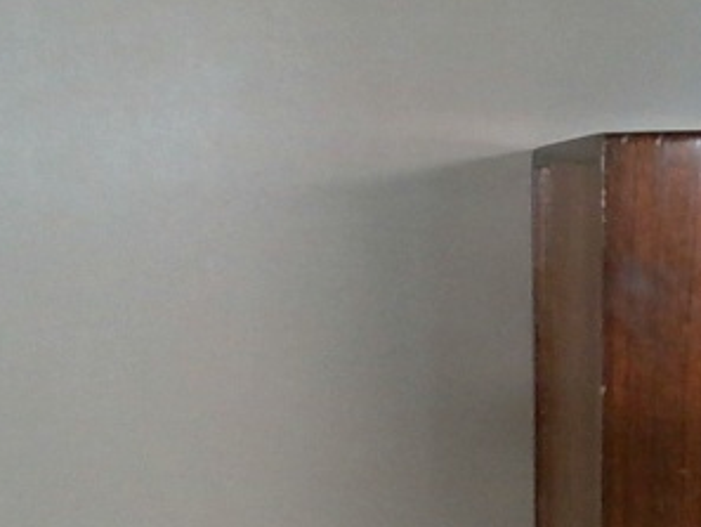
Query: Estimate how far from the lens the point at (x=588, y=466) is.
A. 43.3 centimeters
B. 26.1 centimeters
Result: A
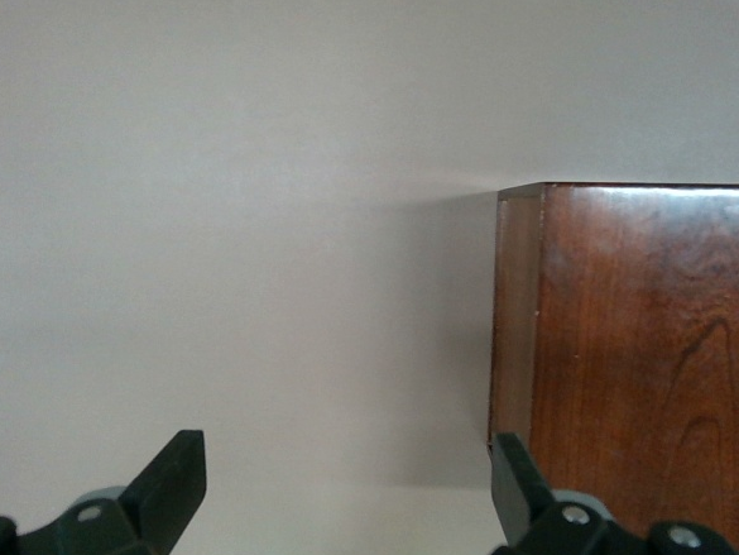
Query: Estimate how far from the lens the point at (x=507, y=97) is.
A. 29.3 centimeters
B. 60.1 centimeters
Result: B
